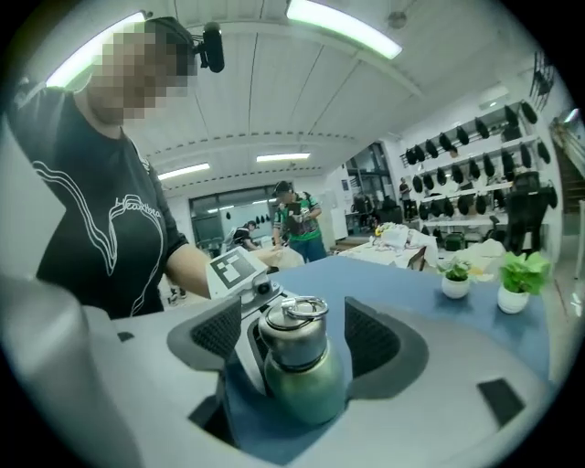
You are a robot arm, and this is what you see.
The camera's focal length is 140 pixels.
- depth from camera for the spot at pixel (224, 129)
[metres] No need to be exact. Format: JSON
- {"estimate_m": 1.9}
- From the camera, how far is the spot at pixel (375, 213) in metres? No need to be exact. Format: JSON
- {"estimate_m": 5.1}
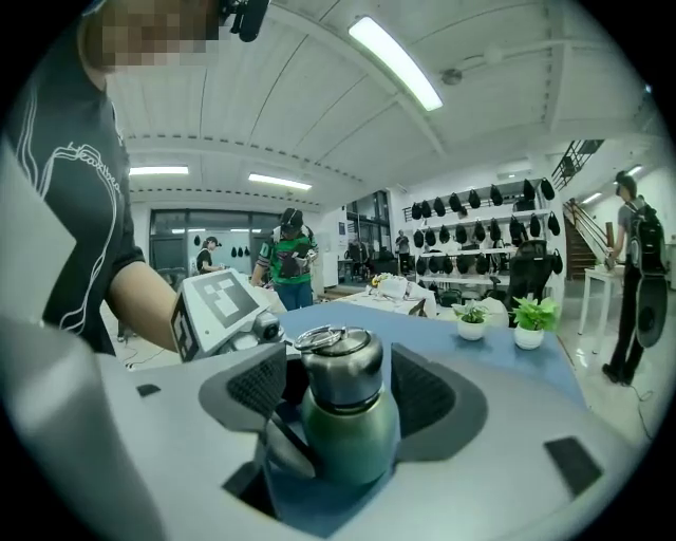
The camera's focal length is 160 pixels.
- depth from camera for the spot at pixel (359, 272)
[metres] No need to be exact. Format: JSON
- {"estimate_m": 5.8}
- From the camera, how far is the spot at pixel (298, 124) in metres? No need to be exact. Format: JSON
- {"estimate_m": 1.7}
